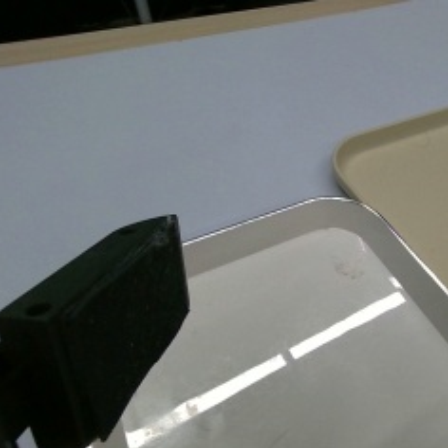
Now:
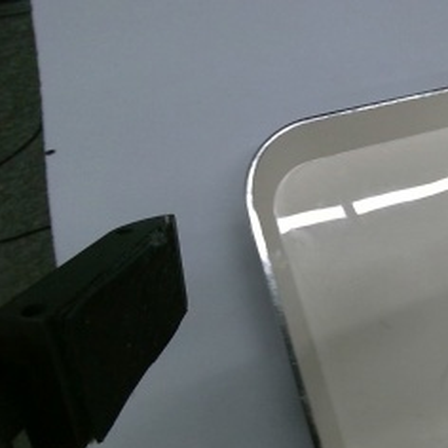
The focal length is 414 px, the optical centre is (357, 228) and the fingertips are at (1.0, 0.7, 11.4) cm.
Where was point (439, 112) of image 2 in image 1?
[263, 235]
